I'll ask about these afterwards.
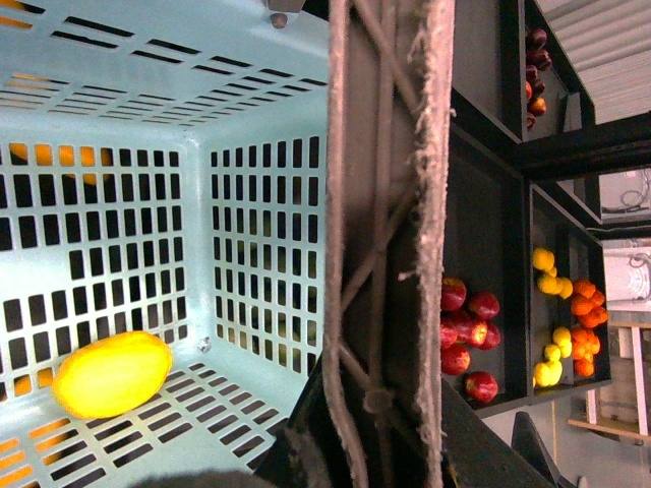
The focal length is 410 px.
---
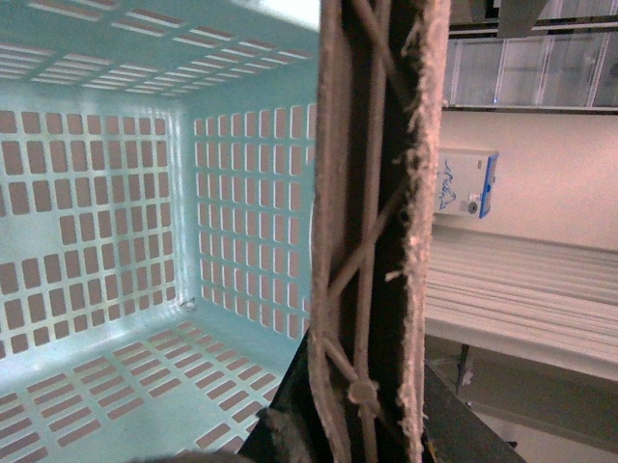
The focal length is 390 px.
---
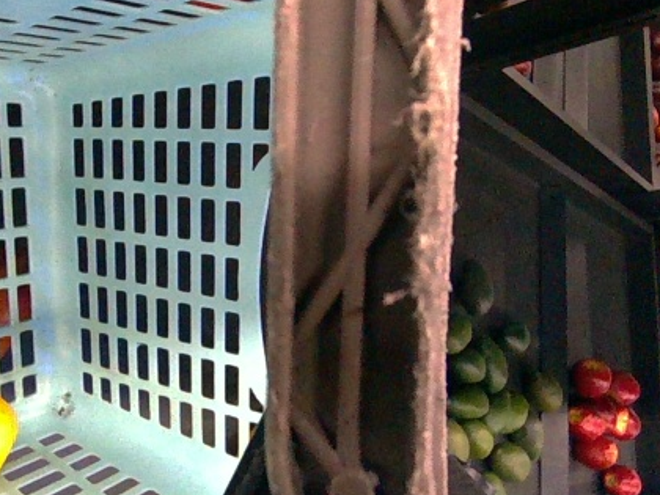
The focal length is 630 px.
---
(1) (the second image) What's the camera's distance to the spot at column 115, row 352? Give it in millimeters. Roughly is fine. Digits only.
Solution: 332
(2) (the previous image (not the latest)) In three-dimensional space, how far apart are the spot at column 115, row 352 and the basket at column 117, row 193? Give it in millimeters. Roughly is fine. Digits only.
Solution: 138
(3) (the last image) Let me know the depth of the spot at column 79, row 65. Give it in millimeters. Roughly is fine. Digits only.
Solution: 320
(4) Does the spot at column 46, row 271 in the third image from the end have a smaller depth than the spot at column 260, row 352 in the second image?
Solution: Yep
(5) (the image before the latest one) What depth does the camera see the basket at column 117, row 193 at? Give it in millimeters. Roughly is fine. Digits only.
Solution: 323
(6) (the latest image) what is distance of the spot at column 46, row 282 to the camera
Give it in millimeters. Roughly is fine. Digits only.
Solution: 356
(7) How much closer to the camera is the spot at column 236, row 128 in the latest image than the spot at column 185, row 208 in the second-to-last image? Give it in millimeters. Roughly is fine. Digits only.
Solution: 85
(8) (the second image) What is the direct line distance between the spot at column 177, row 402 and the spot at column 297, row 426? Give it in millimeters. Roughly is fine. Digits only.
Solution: 254
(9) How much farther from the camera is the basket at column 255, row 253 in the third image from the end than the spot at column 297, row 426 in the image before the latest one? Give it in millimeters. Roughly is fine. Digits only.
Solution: 259
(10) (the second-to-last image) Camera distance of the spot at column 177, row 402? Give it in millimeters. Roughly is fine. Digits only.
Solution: 285
